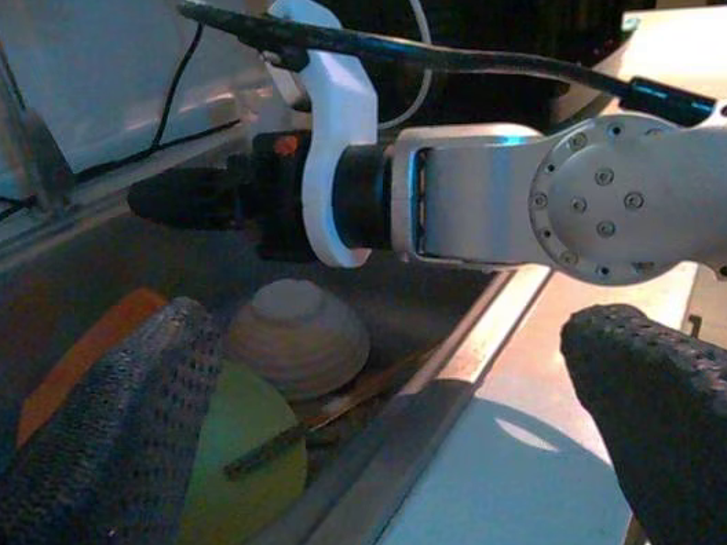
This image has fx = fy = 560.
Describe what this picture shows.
A robot arm reaches over a sink holding an upturned pale bowl, a round green item, an orange item and a thin utensil, with dark gripper fingers in the foreground.
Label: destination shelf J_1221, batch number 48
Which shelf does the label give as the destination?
The label gives shelf J_1221 as the destination.
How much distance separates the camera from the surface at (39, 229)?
47.3 centimetres
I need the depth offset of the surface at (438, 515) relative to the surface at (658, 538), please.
12.8 centimetres
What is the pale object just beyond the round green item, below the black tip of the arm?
An upside-down bowl
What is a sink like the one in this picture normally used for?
It is normally used for washing things such as dishes.
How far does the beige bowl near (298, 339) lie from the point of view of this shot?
52.9 centimetres
